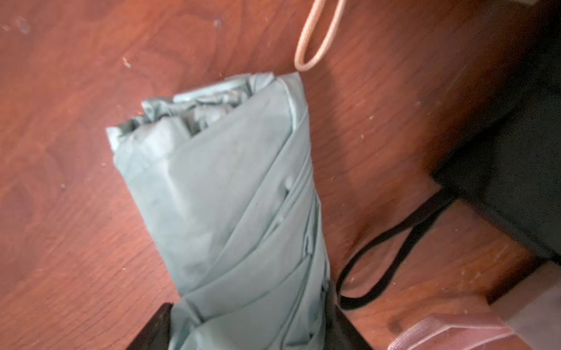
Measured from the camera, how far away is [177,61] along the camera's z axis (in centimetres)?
10.1

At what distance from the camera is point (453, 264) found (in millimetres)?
138

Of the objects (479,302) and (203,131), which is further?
(479,302)

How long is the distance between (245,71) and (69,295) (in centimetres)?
16.0

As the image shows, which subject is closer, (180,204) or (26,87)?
(180,204)

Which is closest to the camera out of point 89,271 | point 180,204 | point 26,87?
point 180,204

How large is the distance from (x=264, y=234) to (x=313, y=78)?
6.6 centimetres

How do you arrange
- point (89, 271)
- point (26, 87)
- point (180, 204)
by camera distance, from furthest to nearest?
point (89, 271) > point (26, 87) > point (180, 204)

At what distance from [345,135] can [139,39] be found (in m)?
0.098

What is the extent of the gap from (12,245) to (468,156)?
0.229 meters

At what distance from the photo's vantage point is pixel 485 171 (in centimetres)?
9.6

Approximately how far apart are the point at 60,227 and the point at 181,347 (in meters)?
0.100

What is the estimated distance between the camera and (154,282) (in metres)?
0.131

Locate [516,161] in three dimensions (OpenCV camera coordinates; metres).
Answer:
(0.079, -0.004, 0.091)

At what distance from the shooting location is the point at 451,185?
0.107 meters

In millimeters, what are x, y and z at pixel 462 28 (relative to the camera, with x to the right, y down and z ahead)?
(70, -54, 105)

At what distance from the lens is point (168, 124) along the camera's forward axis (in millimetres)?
73

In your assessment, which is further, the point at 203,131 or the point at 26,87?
the point at 26,87

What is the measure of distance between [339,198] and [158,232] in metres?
0.083

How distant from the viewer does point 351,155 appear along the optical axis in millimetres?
117

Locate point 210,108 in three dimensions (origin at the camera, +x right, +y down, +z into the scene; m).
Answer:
(-0.025, -0.021, 0.081)

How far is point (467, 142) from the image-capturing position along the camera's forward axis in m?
0.103

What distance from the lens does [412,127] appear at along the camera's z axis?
0.115 m
